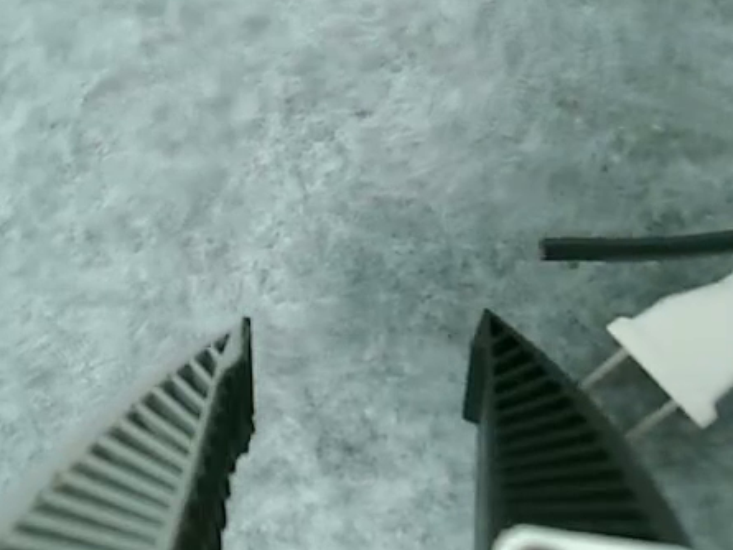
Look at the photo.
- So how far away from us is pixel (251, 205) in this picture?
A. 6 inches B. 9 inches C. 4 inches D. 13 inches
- A.
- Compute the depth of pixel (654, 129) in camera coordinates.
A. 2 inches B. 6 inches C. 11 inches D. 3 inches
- B.
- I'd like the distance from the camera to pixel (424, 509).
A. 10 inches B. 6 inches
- B.
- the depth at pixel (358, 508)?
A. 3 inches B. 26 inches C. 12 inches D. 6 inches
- D.
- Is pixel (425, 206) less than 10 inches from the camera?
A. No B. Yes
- B.
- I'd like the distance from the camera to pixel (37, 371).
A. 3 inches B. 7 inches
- B.
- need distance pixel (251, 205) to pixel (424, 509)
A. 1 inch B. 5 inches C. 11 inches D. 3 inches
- D.
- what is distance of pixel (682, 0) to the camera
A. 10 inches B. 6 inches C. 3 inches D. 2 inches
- B.
